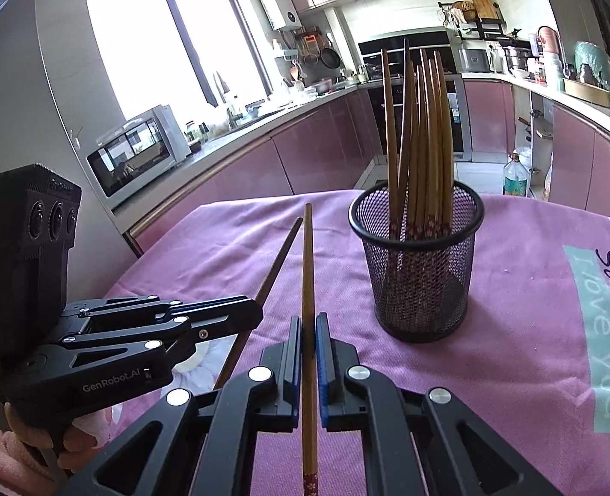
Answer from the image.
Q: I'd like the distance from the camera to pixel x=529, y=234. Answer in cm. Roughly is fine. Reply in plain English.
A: The estimated depth of pixel x=529, y=234 from the camera is 21 centimetres.
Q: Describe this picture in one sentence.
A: In a kitchen with pinkish-purple cabinets, black grippers are working over a table with a purple cloth, where a black mesh holder contains several wooden chopsticks.
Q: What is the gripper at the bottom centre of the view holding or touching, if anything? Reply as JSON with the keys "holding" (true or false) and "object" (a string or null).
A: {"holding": true, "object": "wooden chopstick"}
